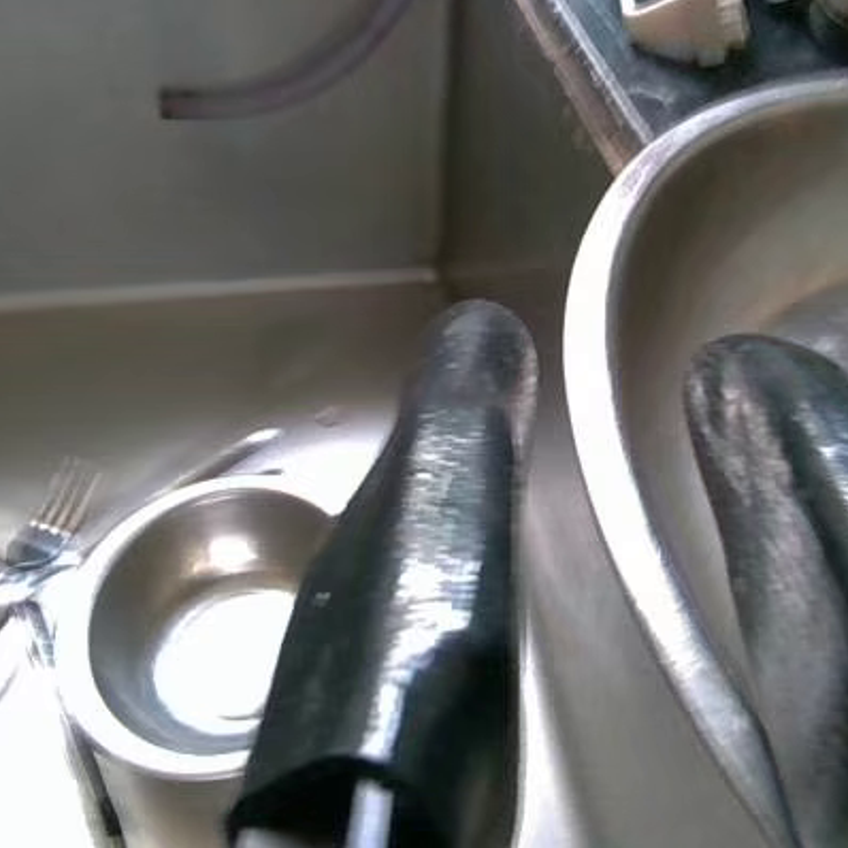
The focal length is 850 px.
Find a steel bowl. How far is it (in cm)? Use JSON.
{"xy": [175, 612], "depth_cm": 37.2}
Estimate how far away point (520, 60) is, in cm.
30.0
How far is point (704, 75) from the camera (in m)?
0.248
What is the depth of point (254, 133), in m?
0.456
